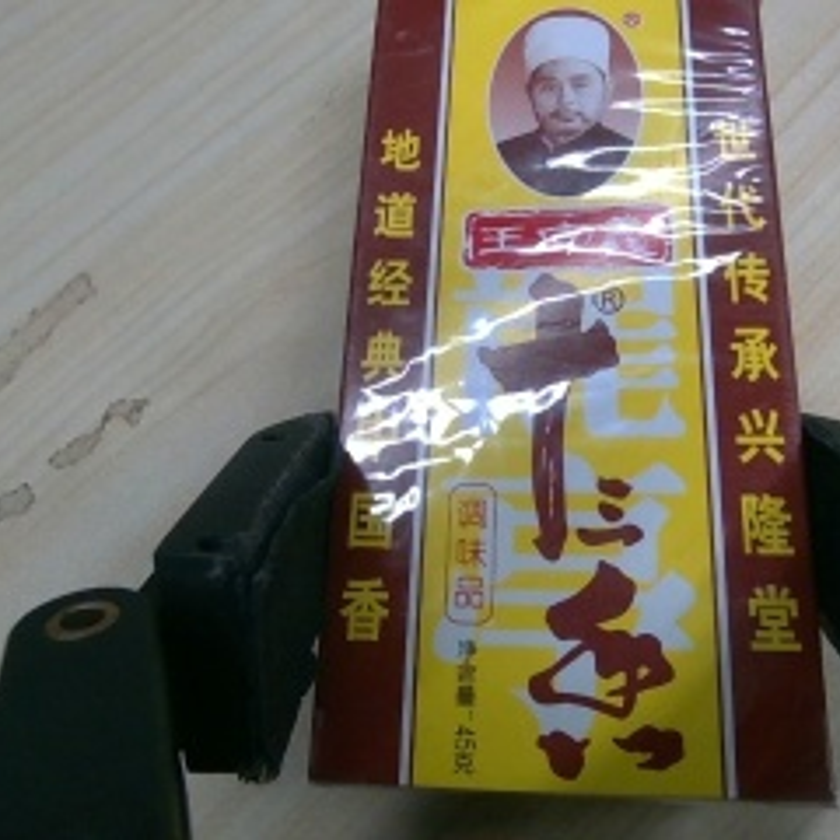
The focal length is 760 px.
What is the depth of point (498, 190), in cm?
9.4
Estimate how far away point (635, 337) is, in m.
0.087
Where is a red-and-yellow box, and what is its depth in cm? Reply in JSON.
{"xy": [572, 642], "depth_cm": 7.8}
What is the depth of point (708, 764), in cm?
7.4
